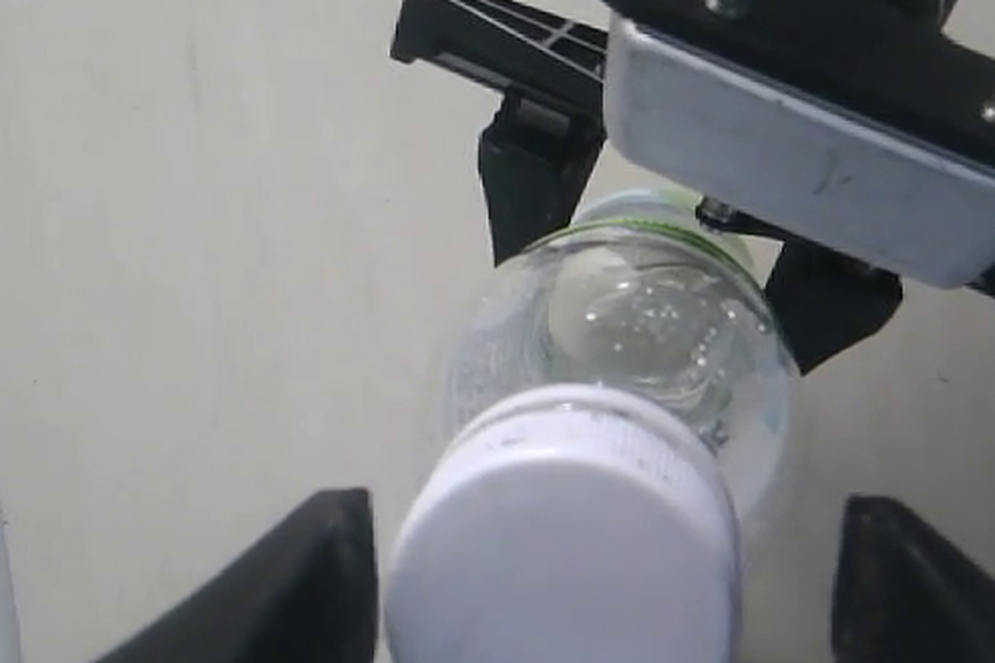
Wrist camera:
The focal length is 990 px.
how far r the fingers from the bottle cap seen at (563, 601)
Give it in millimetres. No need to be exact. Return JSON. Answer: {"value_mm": 18}
